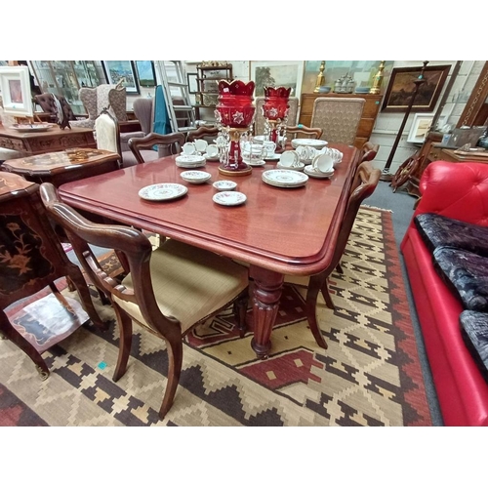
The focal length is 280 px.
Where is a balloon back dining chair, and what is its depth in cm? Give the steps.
Position in the image: (155, 285)
Edges: (40, 191), (243, 326)
Size in the image = √((243 − 40)² + (326 − 191)²) = 244 px
Physical size ≈ 78.1 cm
Distance = focal length × physical size / size in the image = 280 × 78.1 / 244 = 89.6 cm
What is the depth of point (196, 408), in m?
1.015
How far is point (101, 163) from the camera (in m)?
1.399
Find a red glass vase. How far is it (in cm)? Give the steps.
Position in the image: (235, 117)
Edges: (234, 170), (235, 80)
Size in the image = √((235 − 234)² + (170 − 80)²) = 90 px
Physical size ≈ 35.0 cm
Distance = focal length × physical size / size in the image = 280 × 35.0 / 90 = 108.9 cm
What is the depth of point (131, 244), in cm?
59.4
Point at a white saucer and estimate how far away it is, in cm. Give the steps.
Position in the image: (162, 191)
Edges: (139, 193), (187, 189)
Size in the image = √((187 − 139)² + (193 − 189)²) = 48 px
Physical size ≈ 17.5 cm
Distance = focal length × physical size / size in the image = 280 × 17.5 / 48 = 102.1 cm
